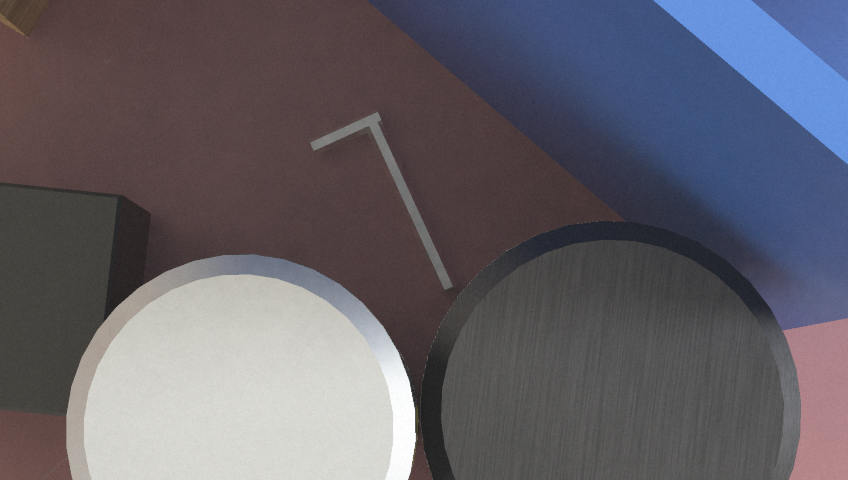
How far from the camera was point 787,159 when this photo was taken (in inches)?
13.03

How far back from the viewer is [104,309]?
47.3 centimetres

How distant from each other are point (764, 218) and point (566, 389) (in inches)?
2.11

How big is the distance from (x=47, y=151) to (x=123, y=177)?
20 mm

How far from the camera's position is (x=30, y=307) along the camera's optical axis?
474 millimetres

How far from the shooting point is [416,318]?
52.3 centimetres

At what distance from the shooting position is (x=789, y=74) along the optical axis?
306 mm

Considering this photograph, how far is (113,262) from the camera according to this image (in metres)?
0.475

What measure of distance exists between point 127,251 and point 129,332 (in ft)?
0.306

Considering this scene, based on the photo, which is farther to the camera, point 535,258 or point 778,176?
point 535,258

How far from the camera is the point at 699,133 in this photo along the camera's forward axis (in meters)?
0.364

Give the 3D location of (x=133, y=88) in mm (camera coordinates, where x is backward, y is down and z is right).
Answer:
(-528, -37, -72)

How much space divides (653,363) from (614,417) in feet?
0.042

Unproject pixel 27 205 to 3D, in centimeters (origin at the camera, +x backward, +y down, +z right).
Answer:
(-47.5, -0.8, -8.8)

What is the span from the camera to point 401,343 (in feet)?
1.715

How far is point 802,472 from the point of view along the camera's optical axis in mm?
520

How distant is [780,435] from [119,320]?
12.8cm

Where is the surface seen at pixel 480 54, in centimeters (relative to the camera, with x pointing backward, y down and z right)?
(-46.8, -4.1, 1.2)

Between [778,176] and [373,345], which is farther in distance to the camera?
[373,345]

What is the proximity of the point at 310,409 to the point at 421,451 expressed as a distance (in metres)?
0.124
